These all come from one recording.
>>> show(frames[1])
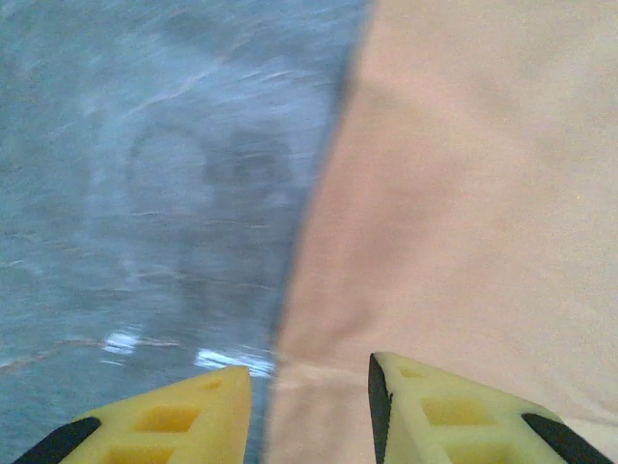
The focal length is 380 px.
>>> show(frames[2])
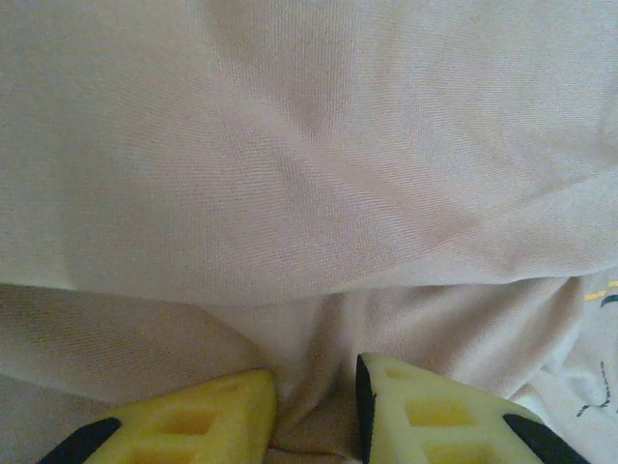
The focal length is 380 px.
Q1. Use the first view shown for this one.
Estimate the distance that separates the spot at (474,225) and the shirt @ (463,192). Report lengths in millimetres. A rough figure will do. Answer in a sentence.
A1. The 3D distance between the spot at (474,225) and the shirt @ (463,192) comes to 14 mm.

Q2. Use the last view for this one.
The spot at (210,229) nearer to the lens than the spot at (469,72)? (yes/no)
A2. yes

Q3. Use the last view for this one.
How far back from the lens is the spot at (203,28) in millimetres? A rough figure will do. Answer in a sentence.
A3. The distance from the camera to the spot at (203,28) is 73 mm.

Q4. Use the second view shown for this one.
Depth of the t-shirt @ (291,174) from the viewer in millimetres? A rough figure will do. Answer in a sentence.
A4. The camera's distance to the t-shirt @ (291,174) comes out to 84 mm.

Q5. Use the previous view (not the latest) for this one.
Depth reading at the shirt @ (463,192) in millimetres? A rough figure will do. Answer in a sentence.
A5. The distance between the lens and the shirt @ (463,192) is 148 mm.

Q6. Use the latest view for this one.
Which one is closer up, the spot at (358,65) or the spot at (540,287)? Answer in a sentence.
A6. Of the spot at (358,65) and the spot at (540,287), nearest the camera position is the spot at (358,65).

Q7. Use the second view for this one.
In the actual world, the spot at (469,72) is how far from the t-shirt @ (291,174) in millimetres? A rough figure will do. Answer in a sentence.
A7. The segment joining the spot at (469,72) and the t-shirt @ (291,174) has a length of 60 mm.

